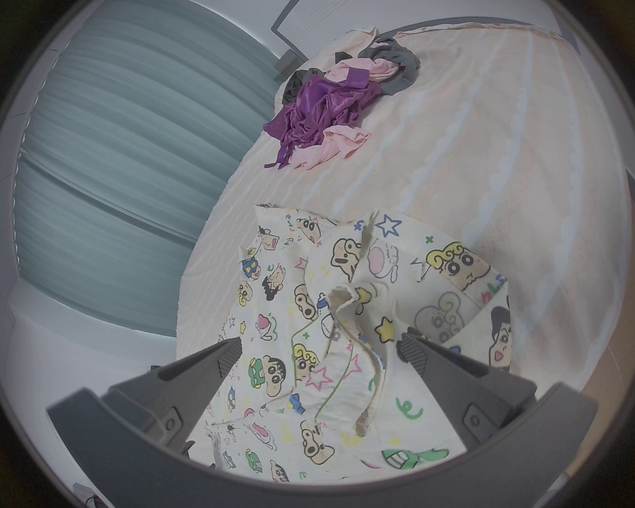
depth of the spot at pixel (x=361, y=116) approx. 0.262 metres
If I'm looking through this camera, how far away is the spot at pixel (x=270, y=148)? approx. 0.596 metres
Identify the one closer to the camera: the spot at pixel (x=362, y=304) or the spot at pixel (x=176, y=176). the spot at pixel (x=362, y=304)
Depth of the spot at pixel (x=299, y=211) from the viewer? approx. 0.244 metres
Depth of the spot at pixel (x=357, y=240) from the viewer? approx. 0.167 metres
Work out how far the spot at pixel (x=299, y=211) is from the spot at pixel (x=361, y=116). approx. 0.224 metres
